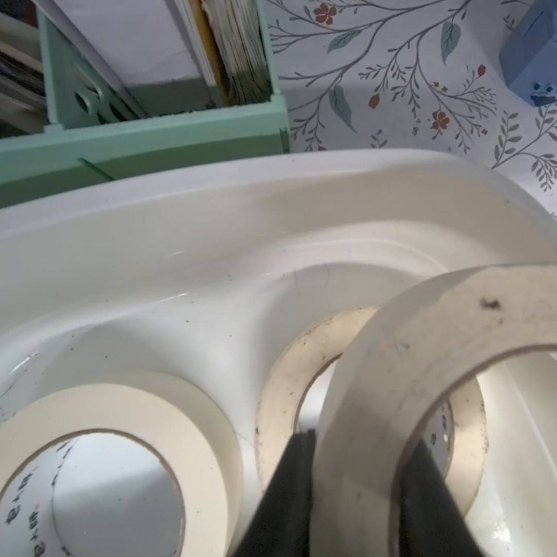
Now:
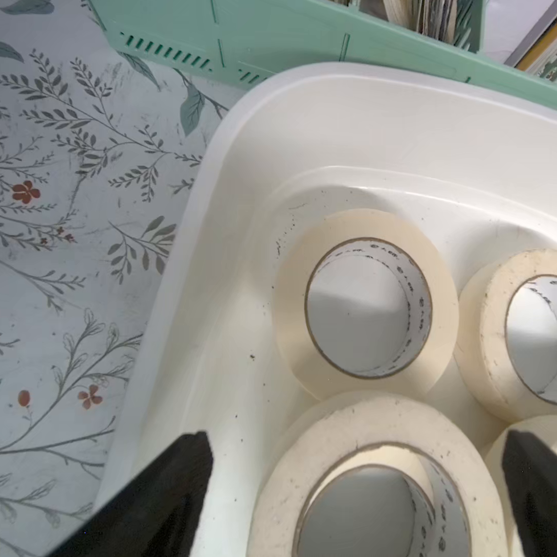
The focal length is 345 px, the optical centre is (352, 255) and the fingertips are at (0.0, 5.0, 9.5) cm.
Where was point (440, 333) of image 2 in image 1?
[200, 520]
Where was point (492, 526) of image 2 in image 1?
out of view
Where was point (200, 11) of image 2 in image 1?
out of view
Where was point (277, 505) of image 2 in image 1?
out of view
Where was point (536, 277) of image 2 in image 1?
[327, 365]
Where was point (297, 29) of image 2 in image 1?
out of view
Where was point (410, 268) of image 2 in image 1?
[143, 444]
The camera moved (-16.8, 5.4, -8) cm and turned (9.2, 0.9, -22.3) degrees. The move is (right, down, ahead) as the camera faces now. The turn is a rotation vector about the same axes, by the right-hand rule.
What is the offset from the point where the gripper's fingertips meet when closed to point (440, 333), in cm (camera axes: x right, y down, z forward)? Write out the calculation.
In image 1: (200, 520)
Lens distortion: small
With the camera's turn undone = (200, 520) rotated by (-9.2, -0.9, 22.3) degrees = (58, 527)
Parallax in x = 58 - 440 = -382 px
Pixels from centre = 58 - 352 = -294 px
Depth = (focal length * move right - pixels from centre * move ahead) / parallax = (345 * (-16.8) - (-294) * (-8)) / (-382) = (-5796 - 2352) / (-382) = -8148 / (-382) = 21.3 cm
Right of the camera ≈ 5.5 cm
Down from the camera ≈ 4.6 cm
Offset = (right, down, depth) - fingertips = (5.5, 4.6, 21.3) - (0.0, 5.0, 9.5) = (5.5, -0.4, 11.8) cm
Between the fingers? no
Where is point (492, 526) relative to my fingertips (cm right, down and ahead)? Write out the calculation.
In image 1: out of view, so can't triangulate
Estimated depth ≈ 16.1 cm
Right of the camera ≈ 6.6 cm
Down from the camera ≈ 11.9 cm
Offset = (right, down, depth) - fingertips = (6.6, 11.9, 16.1) - (0.0, 5.0, 9.5) = (6.6, 6.9, 6.6) cm
Between the fingers? no
